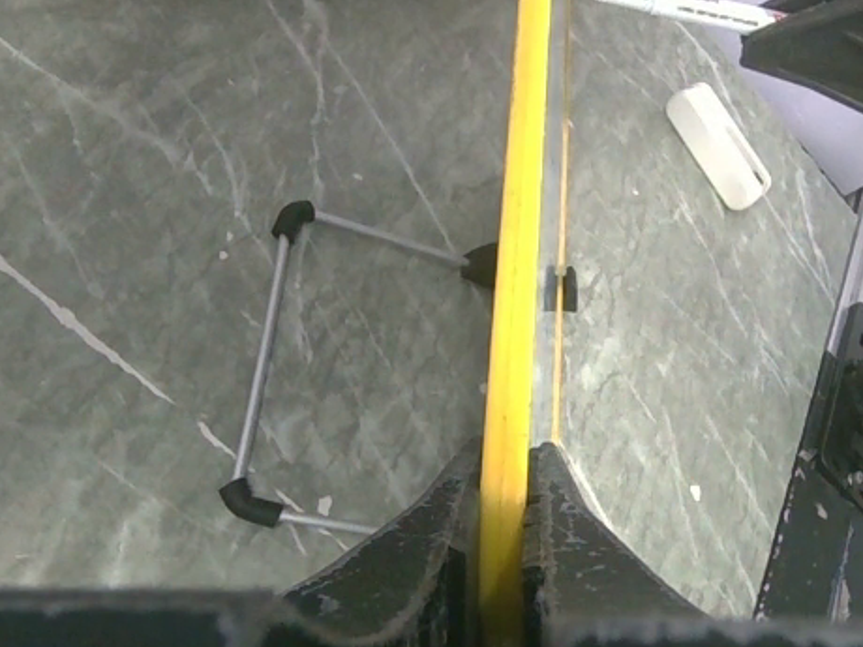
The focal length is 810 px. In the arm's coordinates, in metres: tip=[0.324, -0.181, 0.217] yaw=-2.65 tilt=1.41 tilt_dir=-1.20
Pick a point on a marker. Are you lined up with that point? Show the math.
Marker: pixel (661, 0)
Spot straight below the gripper: (189, 614)
Gap right in the picture ≈ 0.072 m
Gap up in the picture ≈ 0.198 m
Picture right, in the arm's axes = (cos(yaw), sin(yaw)) = (cos(-2.65), sin(-2.65)) = (-0.882, -0.472)
Picture up, in the arm's axes = (-sin(yaw), cos(yaw)) = (0.472, -0.882)
Move = gap right × picture right + gap up × picture up = 0.072 × (-0.882, -0.472) + 0.198 × (0.472, -0.882) = (0.030, -0.209) m
New position = tip + move = (0.324, -0.181) + (0.030, -0.209) = (0.354, -0.390) m
Distance to move = √(0.030² + (-0.209)²) = 0.211 m
Lined up (within 0.02 m)? 0.211 ≥ 0.02, so no
